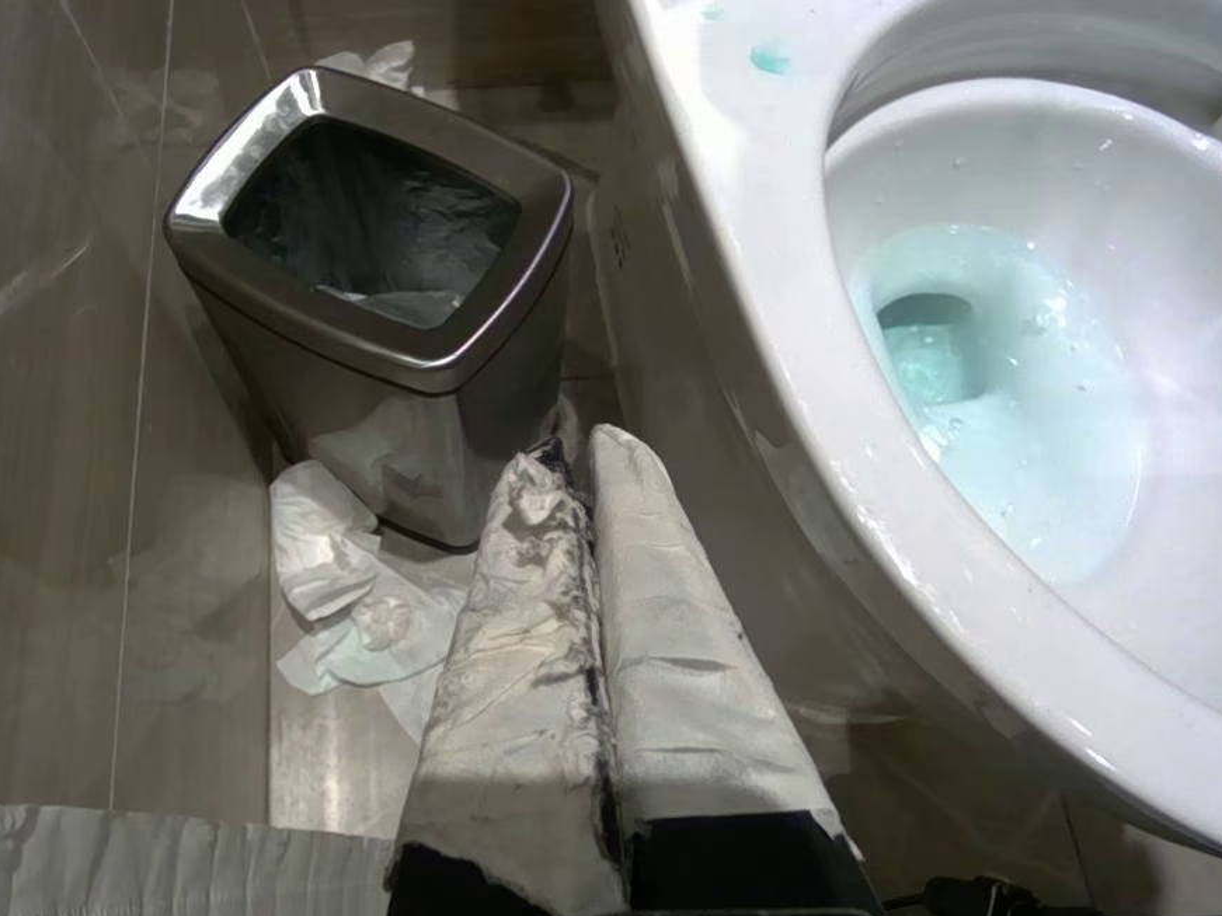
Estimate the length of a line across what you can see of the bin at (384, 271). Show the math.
Real size ~ 27.9 cm
Opposite edges: (280, 444), (474, 123)
Apparent size = sqrt((474 - 280)**2 + (444 - 123)**2) = 375 px
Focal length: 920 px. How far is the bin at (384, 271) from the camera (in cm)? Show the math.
Depth = focal length * real size / apparent size = 920 * 27.9 / 375 = 68.4 cm
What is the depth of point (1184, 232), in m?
0.52
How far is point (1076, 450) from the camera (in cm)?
54.0
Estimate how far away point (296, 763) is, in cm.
69.8
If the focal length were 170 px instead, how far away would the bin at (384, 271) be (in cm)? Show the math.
Depth = focal length * real size / apparent size = 170 * 27.9 / 375 = 12.6 cm
